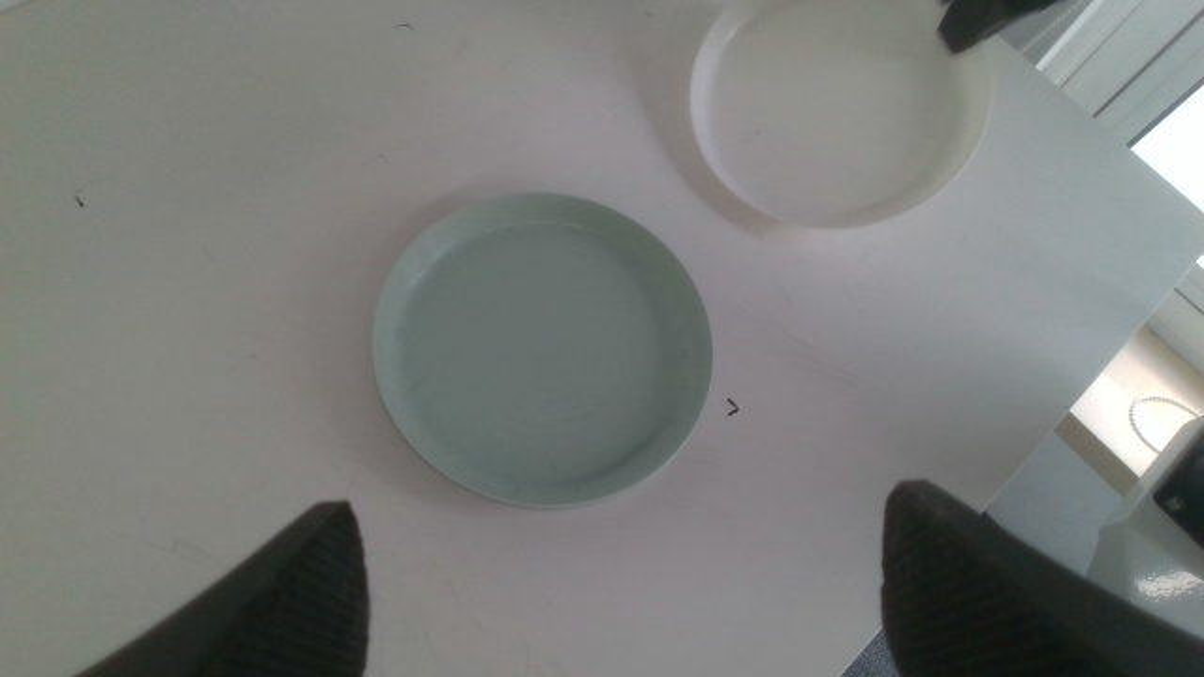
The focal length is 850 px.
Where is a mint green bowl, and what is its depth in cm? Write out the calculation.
Position in the image: (540, 331)
Edge pixels: (373, 350), (710, 350)
Size in the image = 710 - 373 = 337 px
Actual size ≈ 18.8 cm
Depth = focal length * actual size / size in the image = 850 * 18.8 / 337 = 47.4 cm
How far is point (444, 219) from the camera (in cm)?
50.4
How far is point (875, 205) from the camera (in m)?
0.567
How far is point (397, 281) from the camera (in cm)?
48.7
